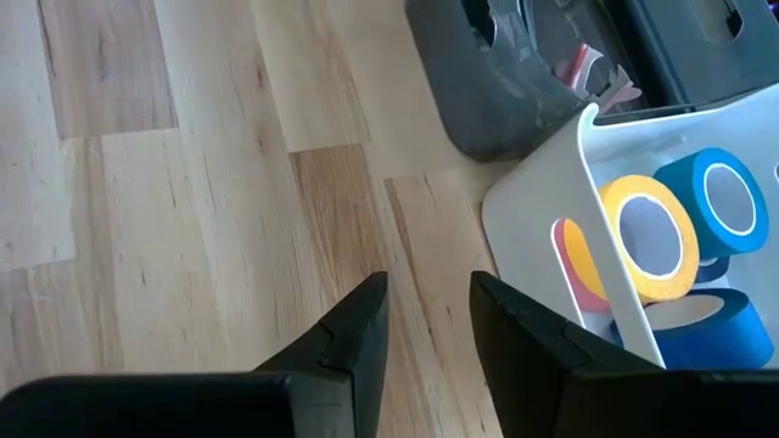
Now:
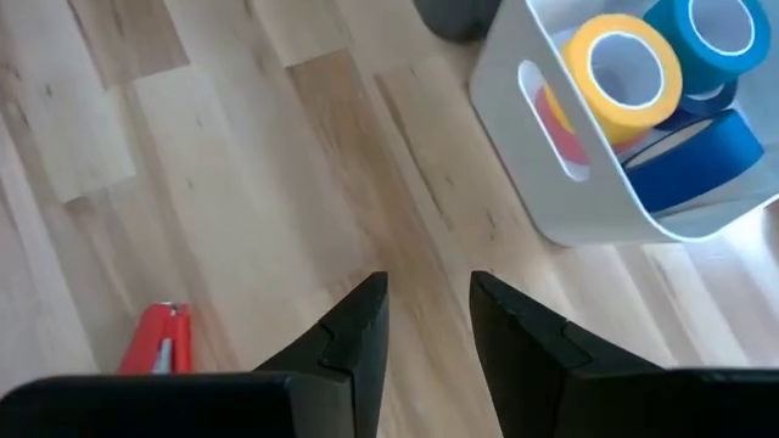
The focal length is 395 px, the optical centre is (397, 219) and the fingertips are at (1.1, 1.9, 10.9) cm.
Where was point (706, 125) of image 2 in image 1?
[718, 309]
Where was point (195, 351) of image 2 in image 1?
out of view
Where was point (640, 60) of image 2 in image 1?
[662, 229]
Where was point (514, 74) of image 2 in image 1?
[548, 220]
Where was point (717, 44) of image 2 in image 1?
[725, 221]
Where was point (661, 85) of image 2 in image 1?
[680, 259]
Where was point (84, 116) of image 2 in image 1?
[22, 168]
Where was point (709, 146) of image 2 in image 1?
[724, 336]
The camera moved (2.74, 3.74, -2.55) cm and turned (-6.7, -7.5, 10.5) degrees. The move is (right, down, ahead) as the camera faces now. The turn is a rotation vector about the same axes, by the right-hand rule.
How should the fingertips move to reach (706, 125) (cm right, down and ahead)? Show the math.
Match in image 1: (718, 309)
Lens distortion: small
Corrected for the turn = (718, 309) rotated by (6.7, 7.5, -10.5) degrees = (818, 199)
Shift in x = 818 - 706 = 112 px
Pixels from centre = 818 - 397 = 421 px
Depth = (focal length × move right - pixels from centre × move ahead) / shift = (395 × 2.74 - 421 × (-2.55)) / 112 = (1082.3 - (-1073.55)) / 112 = 2155.85 / 112 = 19.2 cm
Right of the camera ≈ 15.3 cm
Down from the camera ≈ -4.6 cm
Offset = (right, down, depth) - fingertips = (15.3, -4.6, 19.2) - (1.1, 1.9, 10.9) = (14.2, -6.5, 8.3) cm
Would closing now pinch that exact spot? no
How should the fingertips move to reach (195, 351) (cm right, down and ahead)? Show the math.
Match in image 1: out of view, so can't triangulate
Depth by eye ≈ 18.1 cm
Right of the camera ≈ -9.4 cm
Down from the camera ≈ 6.1 cm
Offset = (right, down, depth) - fingertips = (-9.4, 6.1, 18.1) - (1.1, 1.9, 10.9) = (-10.5, 4.2, 7.2) cm
Would closing now pinch that exact spot? no
